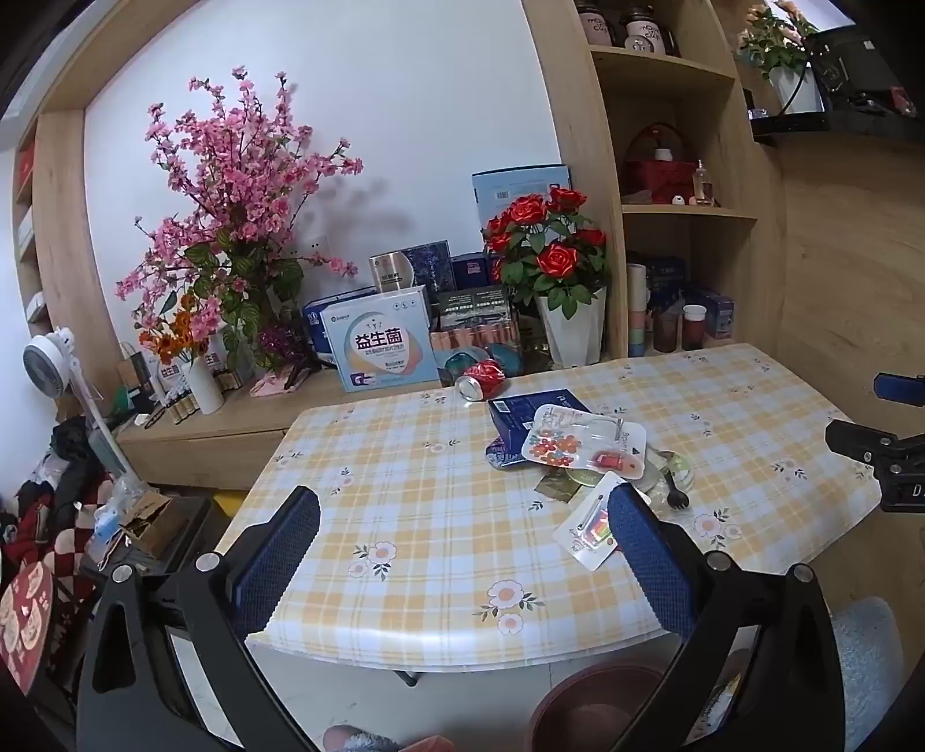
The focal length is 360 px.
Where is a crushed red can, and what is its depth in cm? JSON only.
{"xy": [480, 382], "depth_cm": 70.0}
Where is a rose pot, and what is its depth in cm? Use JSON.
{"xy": [573, 338], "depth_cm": 77.9}
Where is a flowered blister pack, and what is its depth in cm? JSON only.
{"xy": [566, 437], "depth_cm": 46.8}
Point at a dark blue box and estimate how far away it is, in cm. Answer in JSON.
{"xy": [512, 413], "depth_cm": 56.0}
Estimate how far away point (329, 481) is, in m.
0.569
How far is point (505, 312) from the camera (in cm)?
86.5
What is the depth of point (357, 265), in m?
1.053
